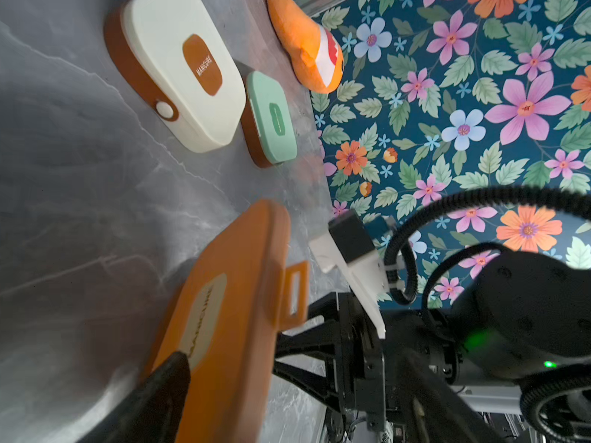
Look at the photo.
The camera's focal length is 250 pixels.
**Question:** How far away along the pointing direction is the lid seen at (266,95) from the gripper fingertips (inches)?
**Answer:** 12 inches forward.

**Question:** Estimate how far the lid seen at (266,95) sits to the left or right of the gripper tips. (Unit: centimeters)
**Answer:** 4 centimeters left, more or less.

